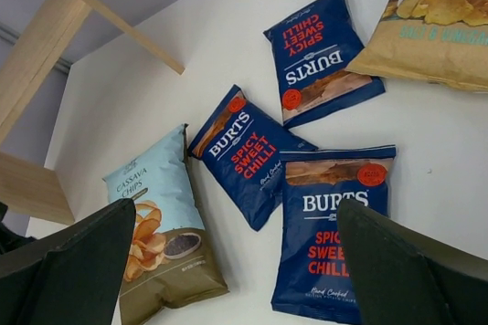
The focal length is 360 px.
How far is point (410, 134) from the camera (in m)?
0.40
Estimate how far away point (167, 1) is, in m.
0.84
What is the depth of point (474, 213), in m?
0.34
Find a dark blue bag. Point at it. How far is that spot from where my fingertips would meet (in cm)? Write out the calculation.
Where the fingertips would meet: pixel (234, 206), depth ≈ 14.9 cm
Dark blue bag: pixel (314, 42), depth ≈ 49.1 cm
Ahead = object depth - fingertip depth = 49.1 - 14.9 = 34.2 cm
Right of the fingertips ≈ 10.7 cm
Down from the fingertips ≈ -18.1 cm
Distance = √(ahead² + right² + down²) = √(34.2² + 10.7² + (-18.1)²) = 40.1 cm
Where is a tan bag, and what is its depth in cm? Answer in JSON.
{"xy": [450, 28], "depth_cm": 35.9}
